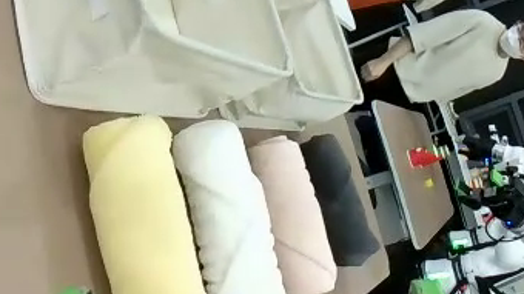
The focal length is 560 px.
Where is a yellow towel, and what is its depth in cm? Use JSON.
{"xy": [137, 197], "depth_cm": 44.2}
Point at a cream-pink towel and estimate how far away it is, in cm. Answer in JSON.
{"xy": [309, 267], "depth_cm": 68.8}
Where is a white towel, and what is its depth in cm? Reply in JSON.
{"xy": [230, 216], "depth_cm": 55.2}
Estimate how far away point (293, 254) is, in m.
0.692
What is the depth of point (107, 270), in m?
0.446
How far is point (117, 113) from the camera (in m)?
0.550
